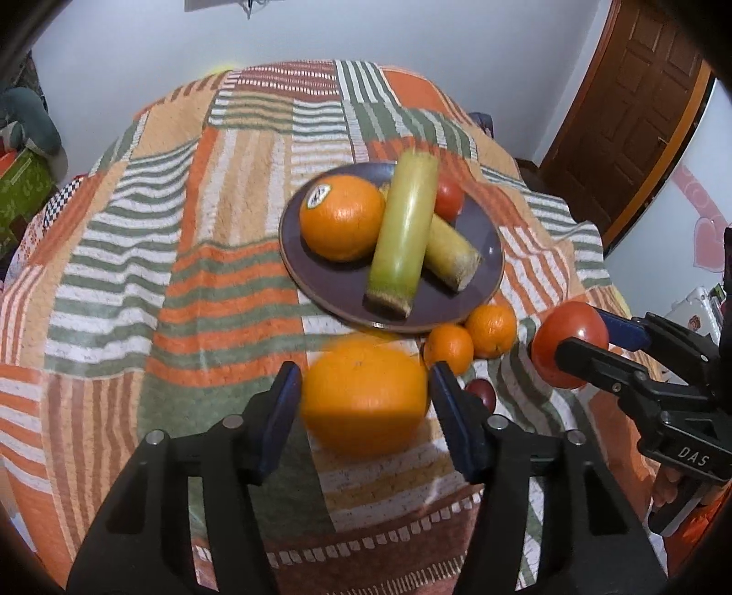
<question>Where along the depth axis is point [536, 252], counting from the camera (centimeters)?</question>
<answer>25.0 centimeters</answer>
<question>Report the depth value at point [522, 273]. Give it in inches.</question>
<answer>9.0 inches</answer>
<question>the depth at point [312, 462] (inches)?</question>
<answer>5.1 inches</answer>
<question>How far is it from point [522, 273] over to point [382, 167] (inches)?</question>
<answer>6.9 inches</answer>
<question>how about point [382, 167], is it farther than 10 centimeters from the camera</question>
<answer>Yes</answer>
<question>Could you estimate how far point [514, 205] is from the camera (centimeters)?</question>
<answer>30.4 centimeters</answer>
